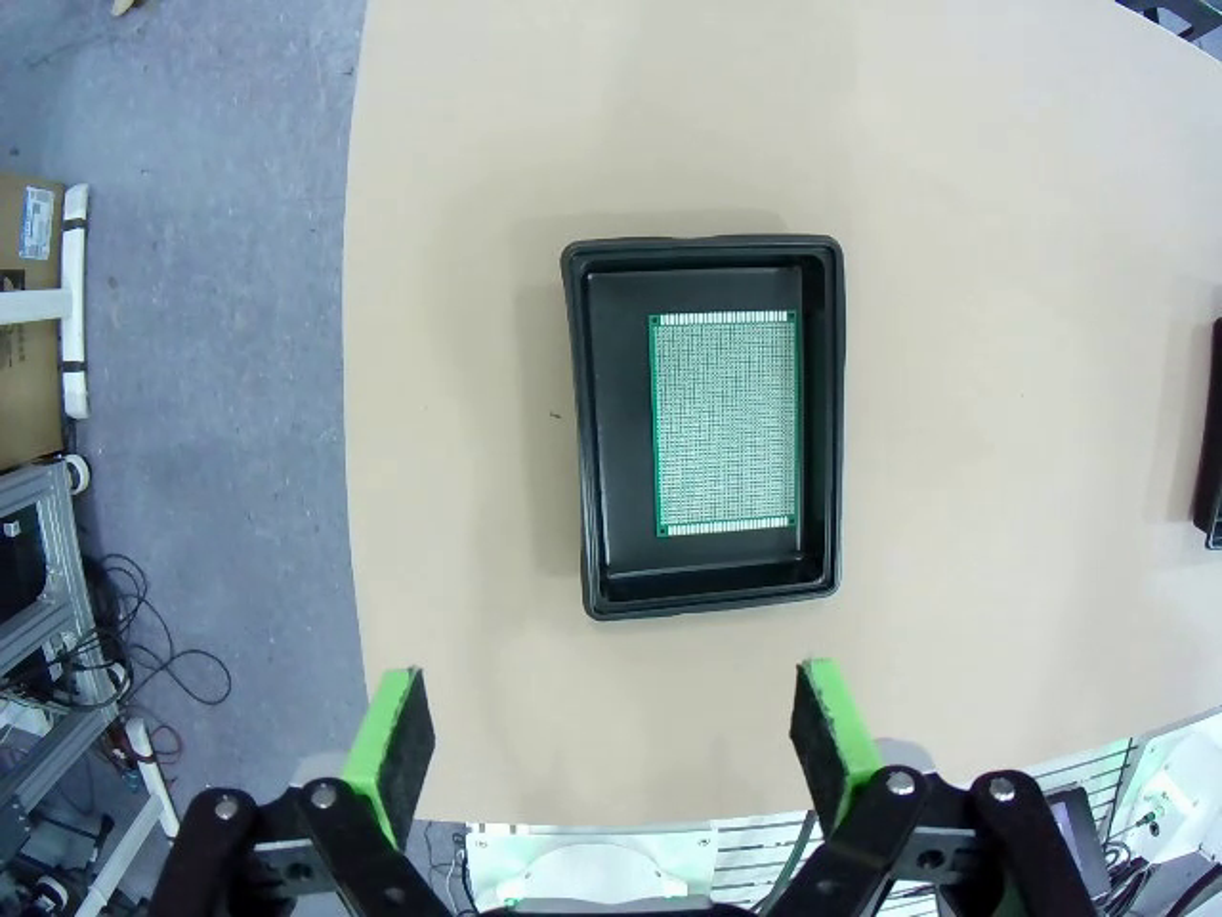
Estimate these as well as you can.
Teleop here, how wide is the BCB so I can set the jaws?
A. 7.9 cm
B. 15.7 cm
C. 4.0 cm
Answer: A.
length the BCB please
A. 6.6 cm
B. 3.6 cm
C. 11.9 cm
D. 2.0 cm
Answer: C.
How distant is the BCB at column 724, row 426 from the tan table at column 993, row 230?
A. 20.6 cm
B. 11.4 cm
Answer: A.
